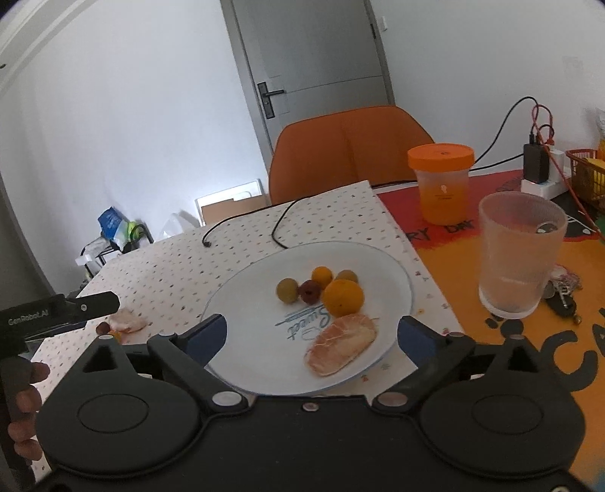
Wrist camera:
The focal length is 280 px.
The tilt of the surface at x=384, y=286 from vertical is 52 deg.
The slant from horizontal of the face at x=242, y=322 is 35 deg.
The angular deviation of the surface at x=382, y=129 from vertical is 26 deg.
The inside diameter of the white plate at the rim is 19.1cm.
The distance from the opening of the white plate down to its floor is 3.3cm.
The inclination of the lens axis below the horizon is 29 deg.
